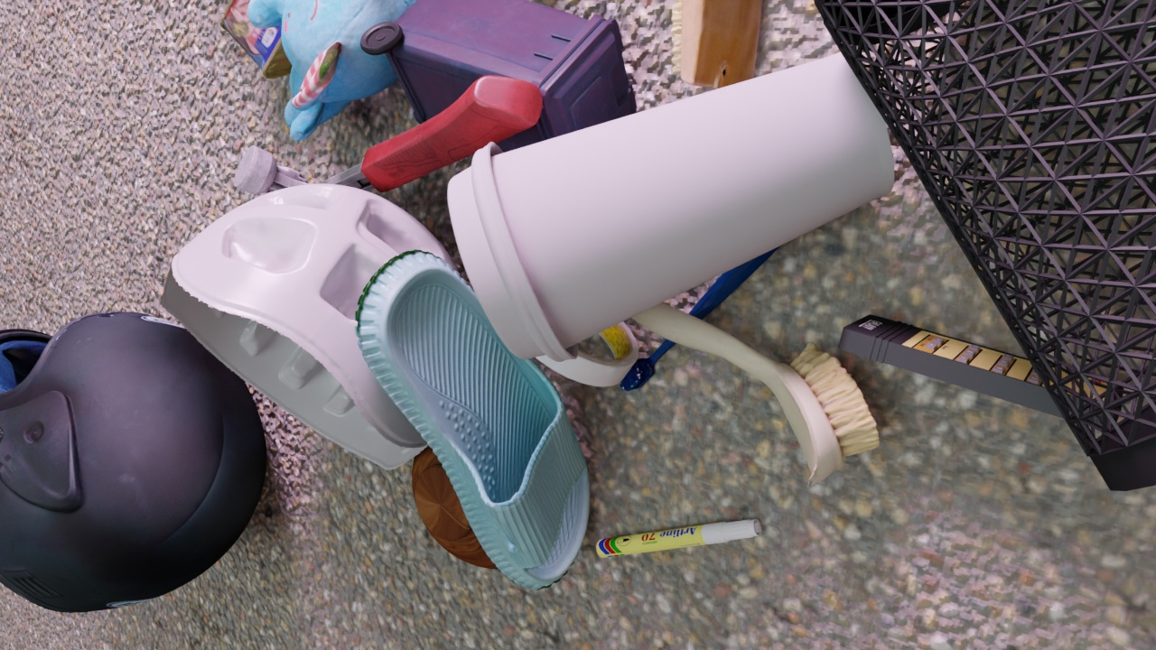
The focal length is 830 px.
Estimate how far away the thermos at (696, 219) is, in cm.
46.5
